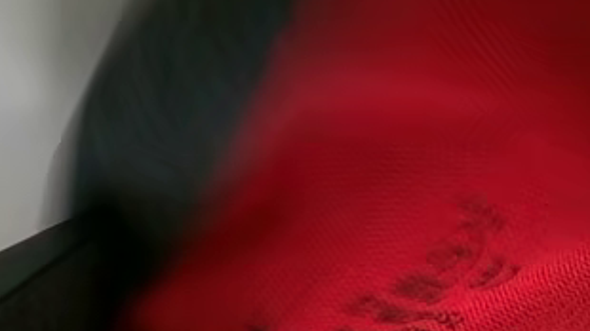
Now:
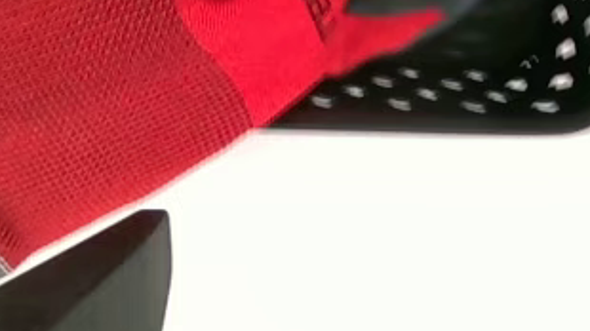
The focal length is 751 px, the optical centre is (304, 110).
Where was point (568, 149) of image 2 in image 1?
out of view
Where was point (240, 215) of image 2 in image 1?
out of view
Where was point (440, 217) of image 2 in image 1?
out of view
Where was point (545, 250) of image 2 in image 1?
out of view
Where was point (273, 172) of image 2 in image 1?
out of view
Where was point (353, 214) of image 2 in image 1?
out of view
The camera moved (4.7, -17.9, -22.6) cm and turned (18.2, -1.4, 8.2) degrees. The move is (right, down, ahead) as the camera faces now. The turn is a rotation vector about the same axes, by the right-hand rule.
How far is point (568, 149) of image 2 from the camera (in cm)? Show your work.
Same point in image 1: out of view, so can't triangulate
Depth ~ 35.9 cm
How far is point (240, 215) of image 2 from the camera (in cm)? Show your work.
Same point in image 1: out of view, so can't triangulate
Depth ~ 33.4 cm
